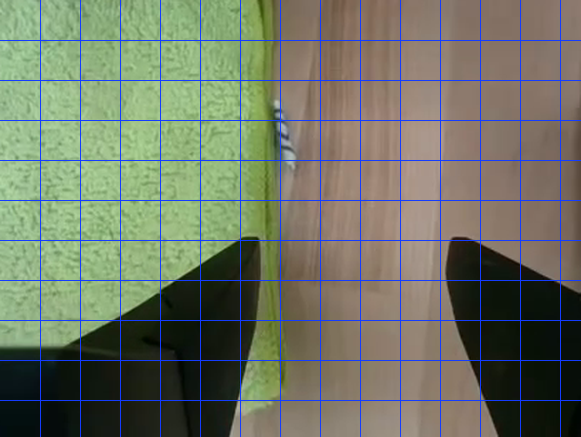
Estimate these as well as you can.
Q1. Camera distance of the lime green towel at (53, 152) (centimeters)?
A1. Around 14.9 centimetres.

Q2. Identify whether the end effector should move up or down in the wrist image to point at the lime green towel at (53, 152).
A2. Up.

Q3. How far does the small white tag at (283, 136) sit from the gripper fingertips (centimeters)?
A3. Around 5.6 centimetres.

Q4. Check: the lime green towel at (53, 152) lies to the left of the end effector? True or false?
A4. True.

